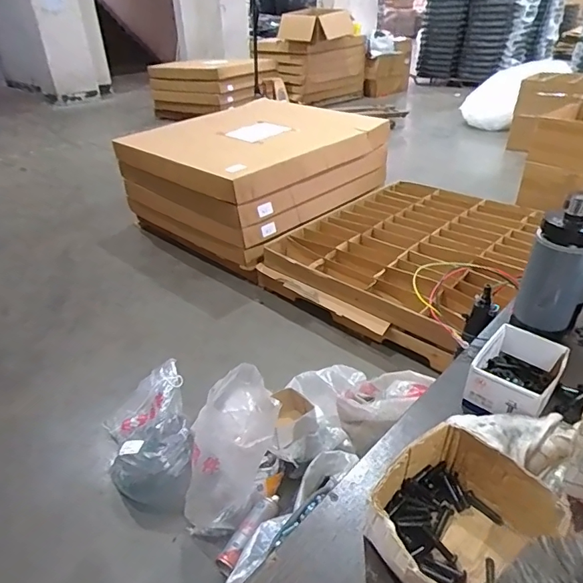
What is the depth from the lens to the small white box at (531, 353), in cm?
58.4
